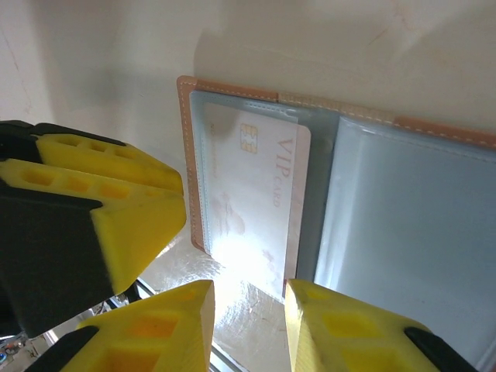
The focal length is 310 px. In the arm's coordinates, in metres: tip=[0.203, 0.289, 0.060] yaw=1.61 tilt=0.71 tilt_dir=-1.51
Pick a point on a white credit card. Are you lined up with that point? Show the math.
White credit card: at (256, 154)
Going straight down, the gripper lands at: (312, 239)
Gap right in the picture: about -0.028 m
Gap up in the picture: about 0.028 m
Picture right, in the arm's axes = (cos(yaw), sin(yaw)) = (cos(1.61), sin(1.61)) = (-0.039, 0.999)
Picture up, in the arm's axes = (-sin(yaw), cos(yaw)) = (-0.999, -0.039)
Move = gap right * picture right + gap up * picture up = -0.028 * (-0.039, 0.999) + 0.028 * (-0.999, -0.039) = (-0.027, -0.029) m
New position = tip + move = (0.203, 0.289) + (-0.027, -0.029) = (0.176, 0.260) m
Distance to move = sqrt((-0.027)^2 + (-0.029)^2) = 0.040 m
Lined up (within 0.02 m)? 0.040 >= 0.02, so no
